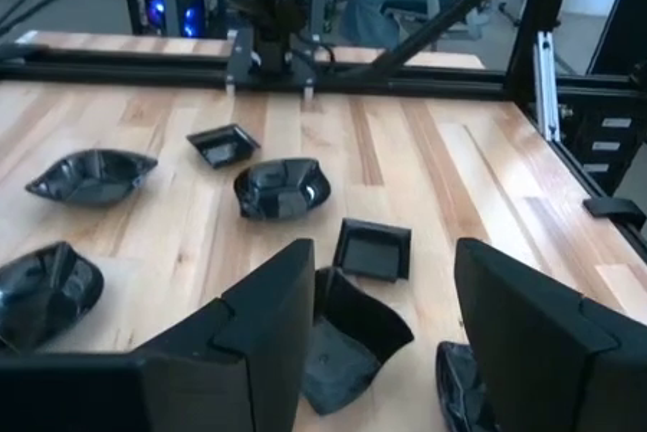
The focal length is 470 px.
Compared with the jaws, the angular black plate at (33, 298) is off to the left.
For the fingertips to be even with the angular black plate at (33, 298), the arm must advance 16.9 centimetres.
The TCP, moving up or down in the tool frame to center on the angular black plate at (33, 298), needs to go 12.5 centimetres down.
